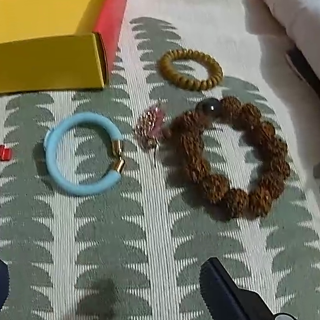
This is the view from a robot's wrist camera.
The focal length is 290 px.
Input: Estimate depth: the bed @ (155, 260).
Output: 179 mm
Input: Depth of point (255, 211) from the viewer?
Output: 186 mm
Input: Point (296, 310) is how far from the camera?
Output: 161 mm
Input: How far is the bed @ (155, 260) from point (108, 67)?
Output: 153 mm
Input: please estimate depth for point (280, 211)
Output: 201 mm
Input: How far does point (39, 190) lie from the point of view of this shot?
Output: 202 mm
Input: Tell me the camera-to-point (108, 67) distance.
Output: 227 mm
